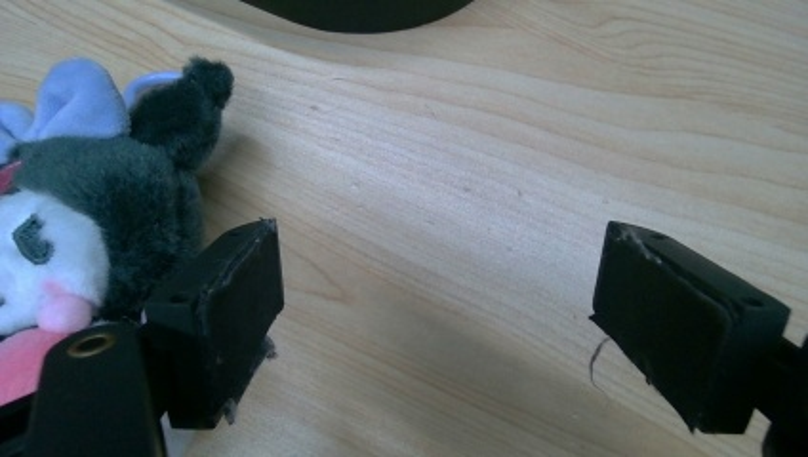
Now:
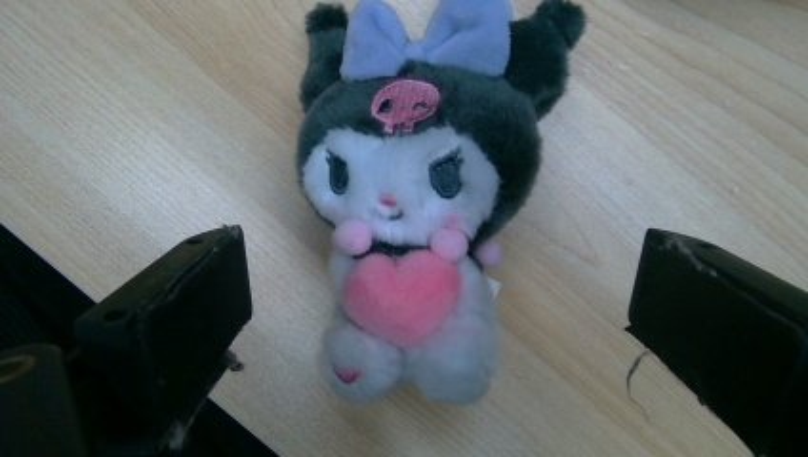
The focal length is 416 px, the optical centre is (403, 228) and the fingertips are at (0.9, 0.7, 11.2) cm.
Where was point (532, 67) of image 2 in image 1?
[161, 121]
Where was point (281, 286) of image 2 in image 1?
out of view
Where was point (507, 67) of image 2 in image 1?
[131, 127]
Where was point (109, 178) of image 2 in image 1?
out of view
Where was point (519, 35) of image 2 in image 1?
[149, 96]
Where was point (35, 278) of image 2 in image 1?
out of view
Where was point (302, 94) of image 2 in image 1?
out of view
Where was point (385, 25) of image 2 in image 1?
[5, 120]
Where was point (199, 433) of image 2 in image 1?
out of view
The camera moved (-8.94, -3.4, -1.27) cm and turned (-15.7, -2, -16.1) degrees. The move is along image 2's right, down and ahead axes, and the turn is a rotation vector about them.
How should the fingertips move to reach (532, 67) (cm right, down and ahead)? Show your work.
Match in image 1: (161, 121)
Lens distortion: small
Without the rotation = (161, 121) rotated by (15.7, 2, 16.1) degrees = (208, -81)
Parallax in x = 208 - 532 = -324 px
Pixels from centre = 208 - 403 = -195 px
Depth = (focal length * move right - pixels from centre * move ahead) / parallax = (416 * (-8.94) - (-195) * (-1.27)) / (-324) = (-3719.04 - 247.65) / (-324) = -3966.69 / (-324) = 12.2 cm
Right of the camera = (x - centre x) * depth / focal length = (532 - 403) * 12.2 / 416 = 3.8 cm
Down from the camera = (y - centre y) * depth / focal length = (67 - 228) * 12.2 / 416 = -4.7 cm
From the fingertips = (right, down, depth) - fingertips = (3.8, -4.7, 12.2) - (0.9, 0.7, 11.2) = (2.9, -5.4, 1.0) cm
Between the fingers? no
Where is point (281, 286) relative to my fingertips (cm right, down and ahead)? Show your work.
Match in image 1: out of view, so can't triangulate
Estimated depth ≈ 15.5 cm
Right of the camera = (x - centre x) * depth / focal length = (281 - 403) * 15.5 / 416 = -4.5 cm
Down from the camera = (y - centre y) * depth / focal length = (286 - 228) * 15.5 / 416 = 2.2 cm
From the fingertips = (right, down, depth) - fingertips = (-4.5, 2.2, 15.5) - (0.9, 0.7, 11.2) = (-5.4, 1.5, 4.3) cm
Between the fingers? no
